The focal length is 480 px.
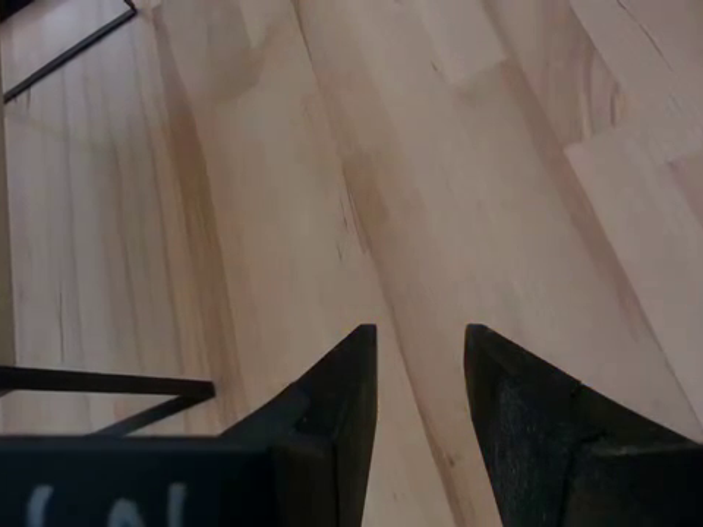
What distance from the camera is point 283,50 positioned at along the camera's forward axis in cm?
40.1

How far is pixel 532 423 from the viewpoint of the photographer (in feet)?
0.225

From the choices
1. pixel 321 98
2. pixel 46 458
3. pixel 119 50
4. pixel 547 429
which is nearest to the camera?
pixel 46 458

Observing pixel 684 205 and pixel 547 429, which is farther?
pixel 684 205

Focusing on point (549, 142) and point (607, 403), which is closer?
point (607, 403)

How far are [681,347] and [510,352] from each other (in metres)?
0.212

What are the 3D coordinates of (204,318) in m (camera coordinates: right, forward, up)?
(-0.109, 0.362, -0.041)

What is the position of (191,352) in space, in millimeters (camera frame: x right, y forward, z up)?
(-118, 359, -66)

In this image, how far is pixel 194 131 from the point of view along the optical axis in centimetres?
41.7

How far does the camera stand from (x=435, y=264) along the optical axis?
0.992 ft

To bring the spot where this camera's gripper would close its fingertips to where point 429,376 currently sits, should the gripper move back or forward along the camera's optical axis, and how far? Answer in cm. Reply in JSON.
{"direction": "forward", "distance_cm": 17.8}

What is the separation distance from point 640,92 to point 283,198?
0.250 metres

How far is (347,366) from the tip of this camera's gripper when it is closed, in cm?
3.3

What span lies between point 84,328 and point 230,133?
202 millimetres

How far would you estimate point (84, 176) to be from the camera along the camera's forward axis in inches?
18.00

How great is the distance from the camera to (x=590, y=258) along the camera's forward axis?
0.266m

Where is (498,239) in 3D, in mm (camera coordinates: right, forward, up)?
(92, 291, 15)

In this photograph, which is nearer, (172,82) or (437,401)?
(437,401)

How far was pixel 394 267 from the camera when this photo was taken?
313mm

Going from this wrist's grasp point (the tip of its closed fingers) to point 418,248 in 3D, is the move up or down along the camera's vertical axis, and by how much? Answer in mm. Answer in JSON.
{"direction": "up", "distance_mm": 30}

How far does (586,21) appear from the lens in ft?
0.994

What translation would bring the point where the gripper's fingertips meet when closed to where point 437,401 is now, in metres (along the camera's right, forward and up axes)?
(0.034, 0.172, -0.063)

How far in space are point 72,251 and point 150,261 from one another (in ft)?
0.305

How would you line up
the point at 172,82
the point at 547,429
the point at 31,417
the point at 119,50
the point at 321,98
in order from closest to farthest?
1. the point at 547,429
2. the point at 321,98
3. the point at 31,417
4. the point at 172,82
5. the point at 119,50

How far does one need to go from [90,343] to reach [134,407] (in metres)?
0.074

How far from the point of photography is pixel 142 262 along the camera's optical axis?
40.1 centimetres

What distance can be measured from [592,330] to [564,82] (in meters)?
0.161
